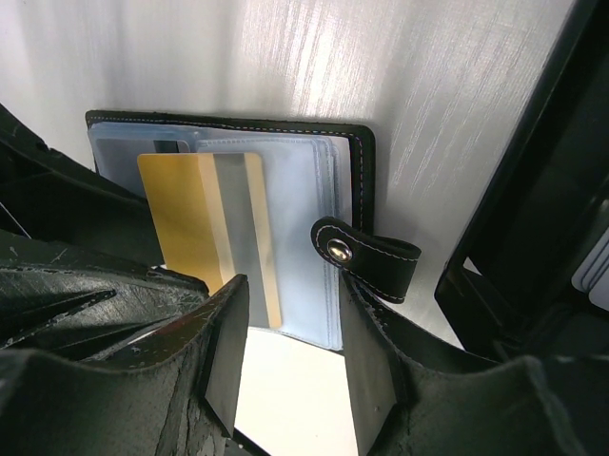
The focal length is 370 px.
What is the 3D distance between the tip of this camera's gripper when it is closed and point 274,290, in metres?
0.022

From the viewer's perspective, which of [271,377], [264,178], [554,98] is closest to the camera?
[554,98]

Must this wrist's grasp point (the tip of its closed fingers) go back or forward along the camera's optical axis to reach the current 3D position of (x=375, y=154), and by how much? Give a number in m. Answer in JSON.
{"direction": "back", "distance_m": 0.023}

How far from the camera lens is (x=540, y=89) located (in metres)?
0.095

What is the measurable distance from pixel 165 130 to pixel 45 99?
4.25 inches

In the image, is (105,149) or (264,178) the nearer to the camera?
(264,178)

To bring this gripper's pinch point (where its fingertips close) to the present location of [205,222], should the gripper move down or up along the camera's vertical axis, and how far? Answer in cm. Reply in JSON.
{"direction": "up", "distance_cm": 2.4}

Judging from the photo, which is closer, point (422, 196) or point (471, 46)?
point (471, 46)

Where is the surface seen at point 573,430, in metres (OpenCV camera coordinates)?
(0.022, 0.016, 0.030)

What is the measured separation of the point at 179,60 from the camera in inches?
6.02

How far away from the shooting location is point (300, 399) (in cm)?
20.6

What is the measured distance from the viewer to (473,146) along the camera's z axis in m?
0.110

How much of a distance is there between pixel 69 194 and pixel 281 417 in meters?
0.168

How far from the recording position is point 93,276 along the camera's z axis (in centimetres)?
12.8

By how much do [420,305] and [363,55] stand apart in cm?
9.1

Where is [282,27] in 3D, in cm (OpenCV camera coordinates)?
(-0.8, -6.9, 12.5)

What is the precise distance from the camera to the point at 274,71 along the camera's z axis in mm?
133

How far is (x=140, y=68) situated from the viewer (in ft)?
0.544

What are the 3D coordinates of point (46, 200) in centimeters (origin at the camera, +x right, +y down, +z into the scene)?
(-10.8, -1.3, 15.4)

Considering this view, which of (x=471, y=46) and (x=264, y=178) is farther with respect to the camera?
(x=264, y=178)

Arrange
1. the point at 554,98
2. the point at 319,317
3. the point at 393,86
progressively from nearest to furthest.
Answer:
the point at 554,98, the point at 393,86, the point at 319,317

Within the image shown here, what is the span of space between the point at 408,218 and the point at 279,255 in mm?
56

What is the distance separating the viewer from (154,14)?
150 millimetres

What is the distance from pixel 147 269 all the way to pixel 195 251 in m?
0.034

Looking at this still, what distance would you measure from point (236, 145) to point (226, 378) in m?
0.086

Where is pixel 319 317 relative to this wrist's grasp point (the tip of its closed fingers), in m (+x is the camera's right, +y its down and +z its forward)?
(0.010, 0.018, 0.015)

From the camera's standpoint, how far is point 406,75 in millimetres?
112
